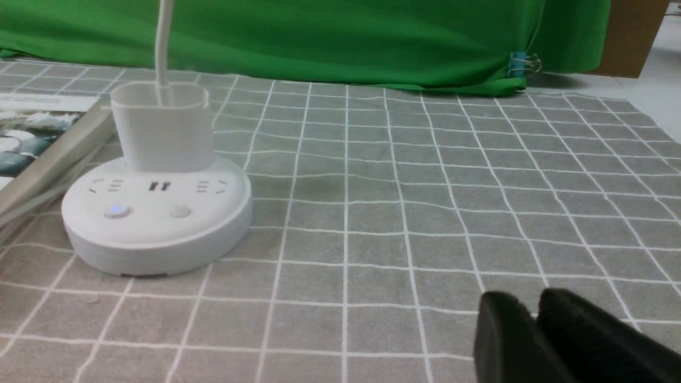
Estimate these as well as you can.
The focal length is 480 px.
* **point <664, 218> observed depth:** 17.8 inches.
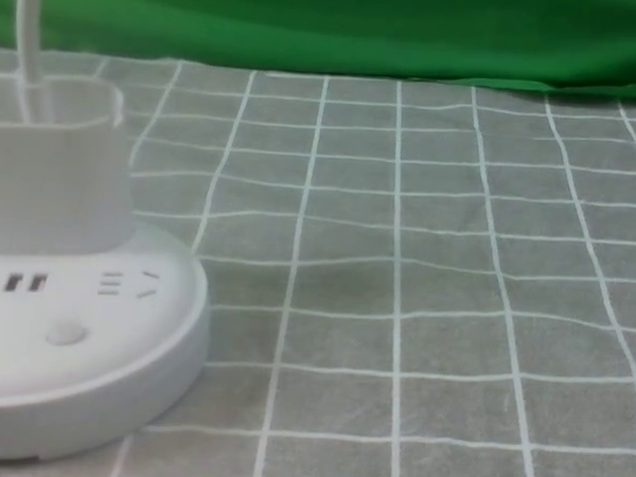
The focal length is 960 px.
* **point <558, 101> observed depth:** 25.7 inches.
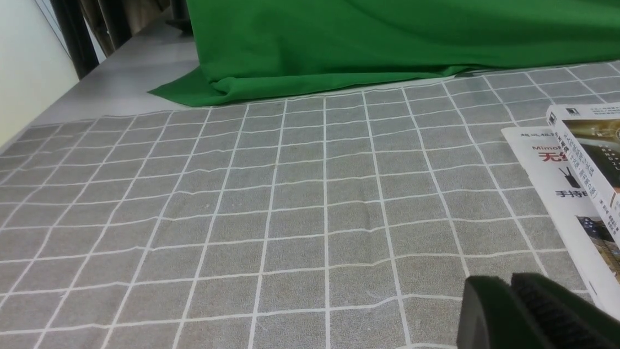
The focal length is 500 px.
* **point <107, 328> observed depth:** 14.3 inches.
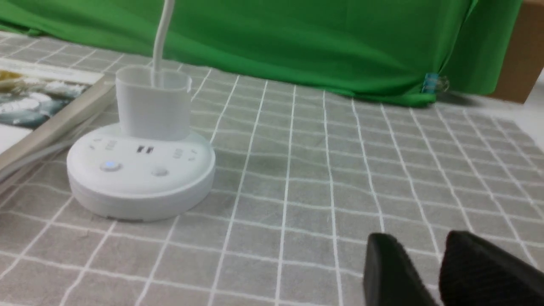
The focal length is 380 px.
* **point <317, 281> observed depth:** 12.6 inches.
